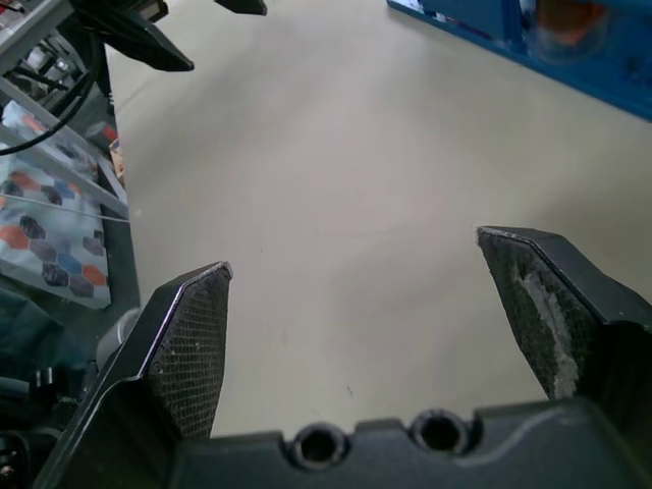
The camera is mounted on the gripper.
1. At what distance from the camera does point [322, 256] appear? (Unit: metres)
0.183 metres
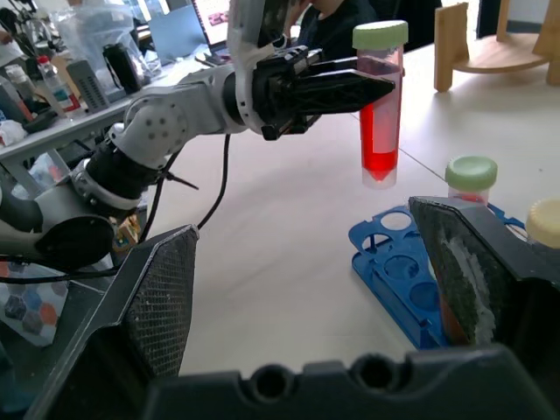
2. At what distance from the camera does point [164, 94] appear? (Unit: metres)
0.309 metres
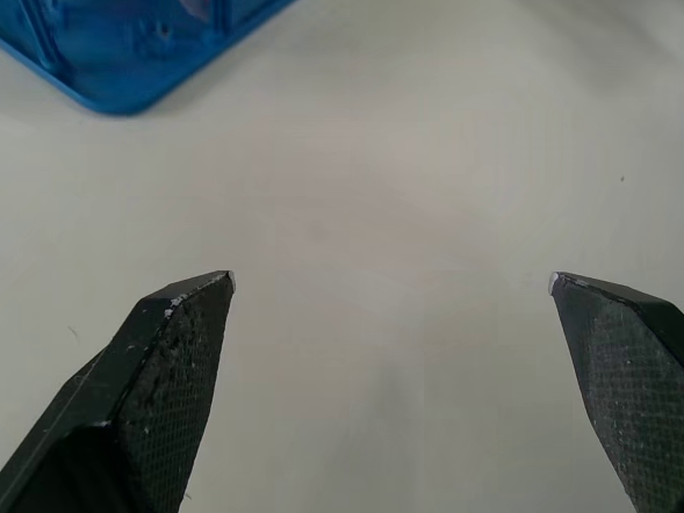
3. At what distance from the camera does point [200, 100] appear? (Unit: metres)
0.164 metres
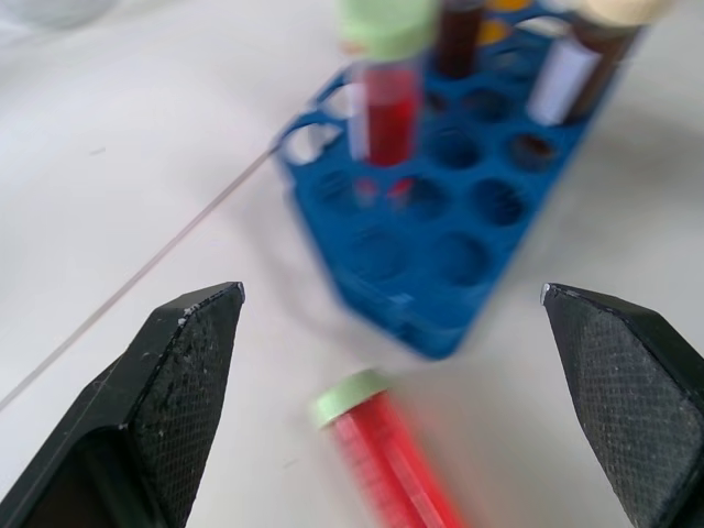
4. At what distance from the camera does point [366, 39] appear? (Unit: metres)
0.150 metres
